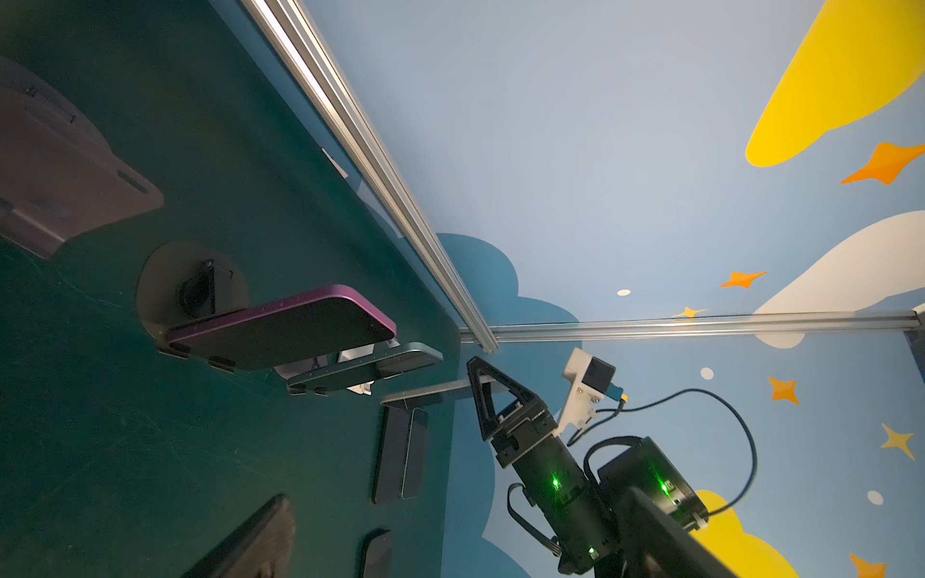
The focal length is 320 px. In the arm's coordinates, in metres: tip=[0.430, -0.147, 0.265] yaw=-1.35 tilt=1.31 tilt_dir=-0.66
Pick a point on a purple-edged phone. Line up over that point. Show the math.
Purple-edged phone: pixel (319, 321)
Going straight down, the gripper lands at: (8, 460)
Gap right in the image ≈ 0.068 m
Gap up in the image ≈ 0.072 m
Image right, in the arm's axes = (cos(yaw), sin(yaw)) = (cos(-1.35), sin(-1.35)) = (0.219, -0.976)
Image up, in the arm's axes = (-sin(yaw), cos(yaw)) = (0.976, 0.219)
Move = gap right * image right + gap up * image up = 0.068 * (0.219, -0.976) + 0.072 * (0.976, 0.219) = (0.085, -0.051) m
Target = tip + move = (0.430, -0.147) + (0.085, -0.051) = (0.515, -0.198) m
Distance to move = sqrt(0.085^2 + (-0.051)^2) = 0.099 m
Lined up before the move (within 0.02 m)? 0.099 >= 0.02, so no
